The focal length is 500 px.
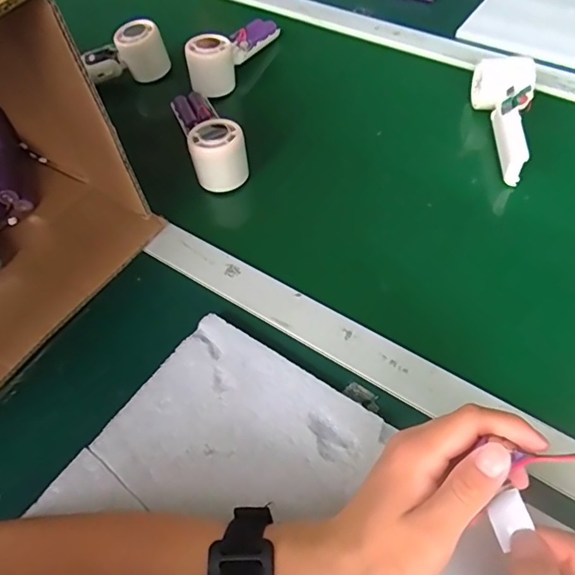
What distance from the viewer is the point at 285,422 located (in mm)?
369

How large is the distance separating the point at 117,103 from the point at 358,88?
0.325 meters

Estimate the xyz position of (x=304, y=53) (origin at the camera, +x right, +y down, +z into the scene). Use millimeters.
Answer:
(23, -323, 686)

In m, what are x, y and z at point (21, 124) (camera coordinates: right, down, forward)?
(-0.282, -0.173, 0.528)

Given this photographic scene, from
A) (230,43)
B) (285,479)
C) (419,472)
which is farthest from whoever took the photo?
(230,43)

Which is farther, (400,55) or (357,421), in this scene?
(400,55)

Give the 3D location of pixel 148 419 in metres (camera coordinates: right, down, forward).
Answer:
(-0.105, 0.099, 0.375)

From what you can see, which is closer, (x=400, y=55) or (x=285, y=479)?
(x=285, y=479)

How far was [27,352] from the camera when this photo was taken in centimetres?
41.5

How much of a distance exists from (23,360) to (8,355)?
0.014 metres

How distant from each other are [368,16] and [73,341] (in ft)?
1.925

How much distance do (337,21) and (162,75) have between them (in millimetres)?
262

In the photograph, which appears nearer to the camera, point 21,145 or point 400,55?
point 21,145

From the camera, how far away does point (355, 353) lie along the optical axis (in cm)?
40.9

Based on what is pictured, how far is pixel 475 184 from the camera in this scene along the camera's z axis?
0.612 metres

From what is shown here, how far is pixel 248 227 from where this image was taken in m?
0.685

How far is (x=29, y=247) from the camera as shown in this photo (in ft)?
1.576

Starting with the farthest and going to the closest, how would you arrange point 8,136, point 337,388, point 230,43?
point 230,43
point 8,136
point 337,388

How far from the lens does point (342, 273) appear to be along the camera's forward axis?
78.8cm

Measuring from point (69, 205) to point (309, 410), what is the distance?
340mm

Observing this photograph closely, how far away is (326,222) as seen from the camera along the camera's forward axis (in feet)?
2.465

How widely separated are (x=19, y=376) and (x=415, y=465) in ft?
1.065

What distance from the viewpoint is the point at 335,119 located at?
0.673 meters
